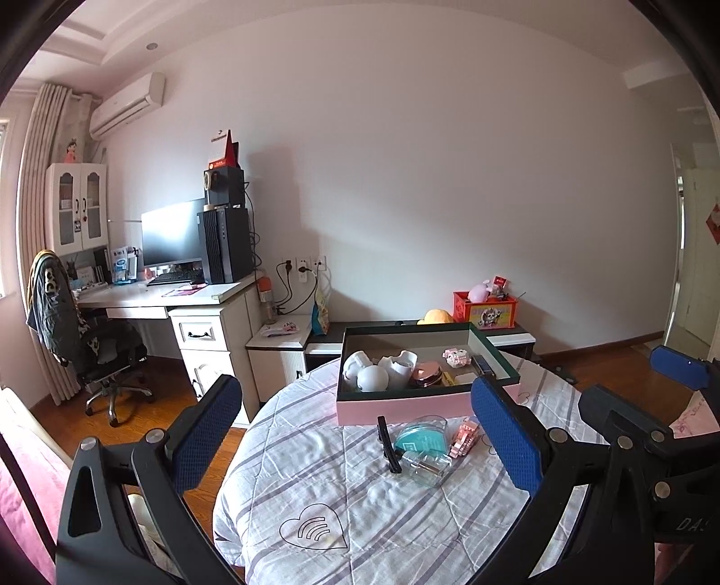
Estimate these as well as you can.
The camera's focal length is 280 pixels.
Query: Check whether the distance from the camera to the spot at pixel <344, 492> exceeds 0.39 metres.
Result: no
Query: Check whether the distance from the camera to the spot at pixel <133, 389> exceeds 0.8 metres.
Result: yes
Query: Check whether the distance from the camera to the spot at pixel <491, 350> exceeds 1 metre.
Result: no
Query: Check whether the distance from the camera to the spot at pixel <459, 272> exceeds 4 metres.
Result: no
